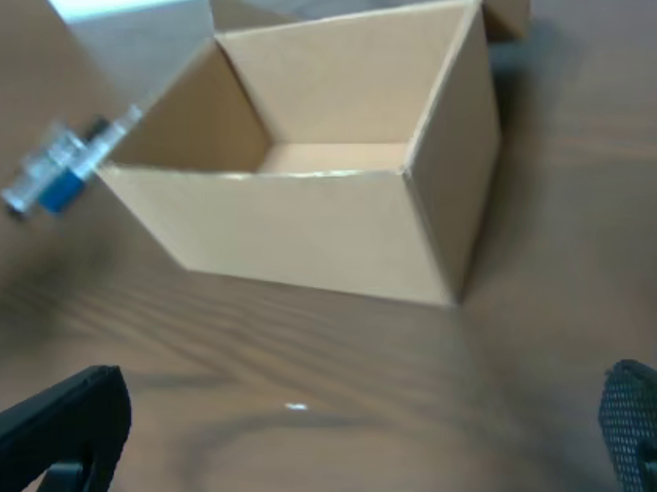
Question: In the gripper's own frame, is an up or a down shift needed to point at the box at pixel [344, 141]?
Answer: down

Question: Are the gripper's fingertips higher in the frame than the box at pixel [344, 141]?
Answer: no

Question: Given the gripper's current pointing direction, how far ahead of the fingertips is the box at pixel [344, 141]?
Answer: 30.2 cm

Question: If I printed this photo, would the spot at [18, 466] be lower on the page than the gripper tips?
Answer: yes

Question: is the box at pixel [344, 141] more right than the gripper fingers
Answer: no

